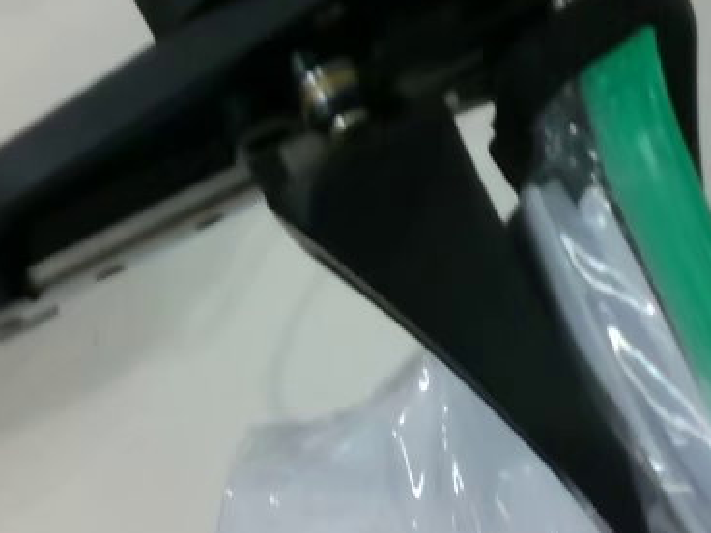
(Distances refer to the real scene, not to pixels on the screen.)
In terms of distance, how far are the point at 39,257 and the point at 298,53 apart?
0.040 m

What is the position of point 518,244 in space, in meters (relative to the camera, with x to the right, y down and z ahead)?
(0.021, -0.003, 0.153)

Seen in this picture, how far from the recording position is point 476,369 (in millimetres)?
147

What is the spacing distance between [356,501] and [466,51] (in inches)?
6.88

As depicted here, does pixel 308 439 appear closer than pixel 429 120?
No

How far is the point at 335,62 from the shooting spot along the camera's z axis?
137mm

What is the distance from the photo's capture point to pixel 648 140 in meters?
0.137

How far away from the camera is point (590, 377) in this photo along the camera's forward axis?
5.84 inches

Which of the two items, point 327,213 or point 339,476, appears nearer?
point 327,213

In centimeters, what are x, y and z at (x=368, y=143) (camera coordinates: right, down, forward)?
(0.2, -1.5, 14.3)

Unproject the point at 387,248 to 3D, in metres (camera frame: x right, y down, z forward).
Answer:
(0.004, -0.002, 0.144)

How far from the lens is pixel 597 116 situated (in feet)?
0.459

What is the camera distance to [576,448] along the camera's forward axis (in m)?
0.149

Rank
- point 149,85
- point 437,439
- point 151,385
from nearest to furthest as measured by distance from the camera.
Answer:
point 149,85 < point 437,439 < point 151,385

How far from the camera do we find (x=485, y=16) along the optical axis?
0.143m

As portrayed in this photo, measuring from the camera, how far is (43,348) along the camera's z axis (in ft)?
1.391

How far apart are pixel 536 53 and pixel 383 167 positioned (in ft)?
0.079

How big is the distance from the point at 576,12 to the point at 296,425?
200 mm

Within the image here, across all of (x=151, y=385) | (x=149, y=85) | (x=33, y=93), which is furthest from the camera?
(x=33, y=93)

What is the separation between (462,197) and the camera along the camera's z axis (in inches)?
5.77

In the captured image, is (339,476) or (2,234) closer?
(2,234)

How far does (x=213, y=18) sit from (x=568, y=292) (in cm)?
5.5
